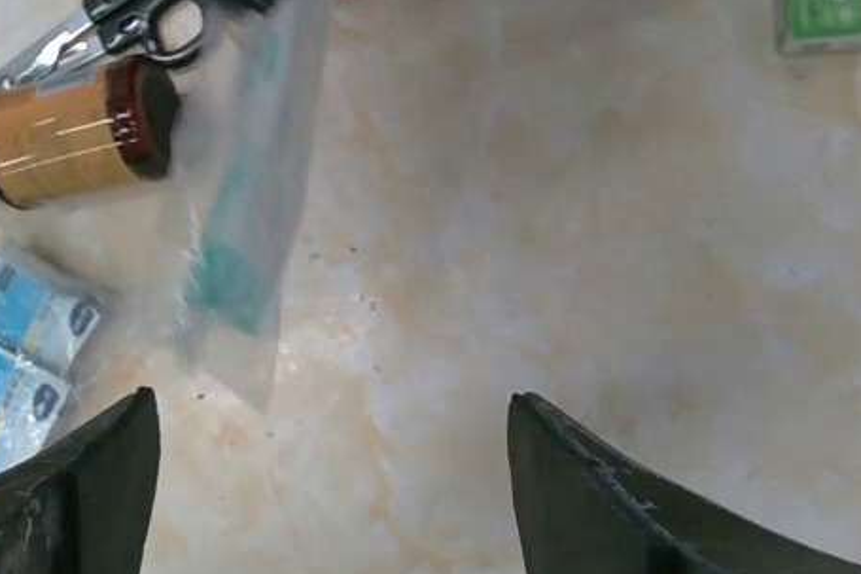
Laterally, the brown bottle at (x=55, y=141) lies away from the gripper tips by 9.8 centimetres to the left.
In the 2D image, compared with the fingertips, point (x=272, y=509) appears lower.
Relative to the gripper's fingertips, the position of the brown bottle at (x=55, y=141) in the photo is higher.
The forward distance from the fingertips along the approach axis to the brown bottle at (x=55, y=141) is 14.2 centimetres.
